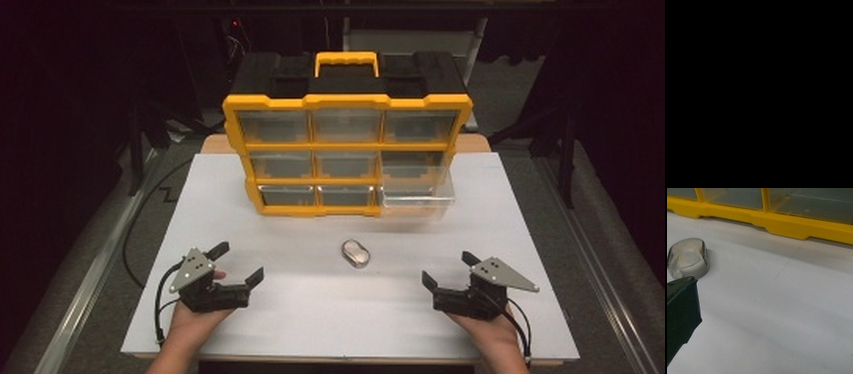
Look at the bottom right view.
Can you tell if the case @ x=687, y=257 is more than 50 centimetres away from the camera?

No.

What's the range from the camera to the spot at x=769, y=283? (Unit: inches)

7.7

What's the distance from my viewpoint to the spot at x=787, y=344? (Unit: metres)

0.144

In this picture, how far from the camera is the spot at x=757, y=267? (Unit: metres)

0.217

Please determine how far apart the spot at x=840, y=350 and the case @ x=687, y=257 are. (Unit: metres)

0.174

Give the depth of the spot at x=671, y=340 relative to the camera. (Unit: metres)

0.070

